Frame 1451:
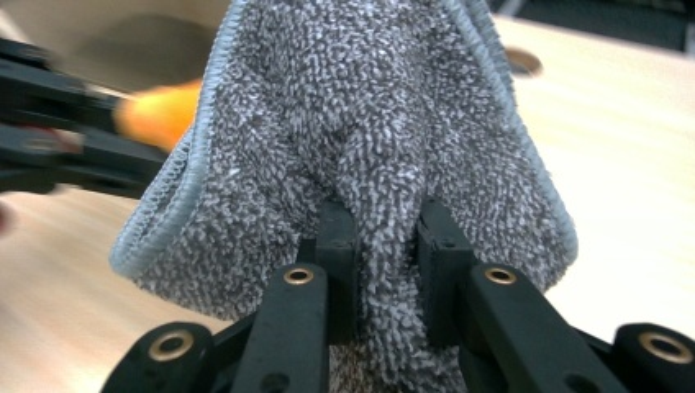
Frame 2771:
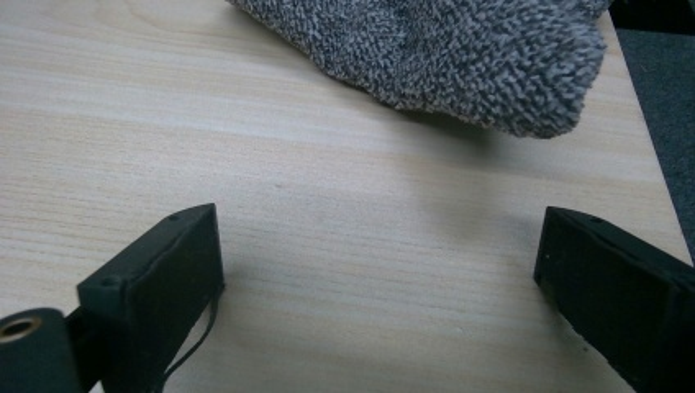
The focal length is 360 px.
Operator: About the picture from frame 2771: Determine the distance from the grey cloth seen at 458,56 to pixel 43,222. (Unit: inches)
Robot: 5.2 inches
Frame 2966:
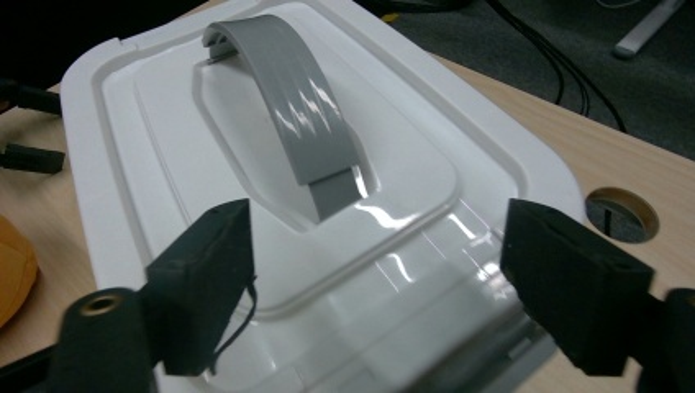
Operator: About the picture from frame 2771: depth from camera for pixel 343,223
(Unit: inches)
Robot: 4.3 inches
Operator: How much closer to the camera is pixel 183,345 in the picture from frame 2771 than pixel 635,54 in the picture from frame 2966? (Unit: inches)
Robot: 46.1 inches
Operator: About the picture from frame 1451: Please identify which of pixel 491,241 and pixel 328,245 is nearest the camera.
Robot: pixel 328,245
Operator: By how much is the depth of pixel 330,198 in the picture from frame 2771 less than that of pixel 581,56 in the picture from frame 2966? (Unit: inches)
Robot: 46.8 inches
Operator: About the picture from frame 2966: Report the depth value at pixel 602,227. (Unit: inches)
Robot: 10.5 inches
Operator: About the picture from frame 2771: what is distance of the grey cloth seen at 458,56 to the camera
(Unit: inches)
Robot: 3.7 inches
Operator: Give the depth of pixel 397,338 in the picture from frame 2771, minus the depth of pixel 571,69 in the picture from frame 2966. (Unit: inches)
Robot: -46.3 inches
